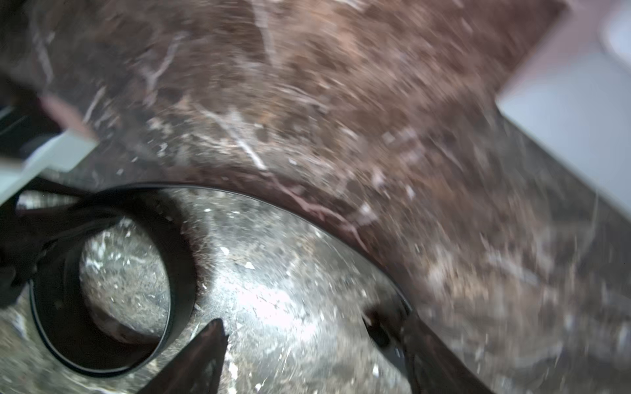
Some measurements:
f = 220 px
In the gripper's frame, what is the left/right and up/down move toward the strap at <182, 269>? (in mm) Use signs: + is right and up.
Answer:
[-123, -58]
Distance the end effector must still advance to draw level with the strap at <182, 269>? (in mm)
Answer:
95
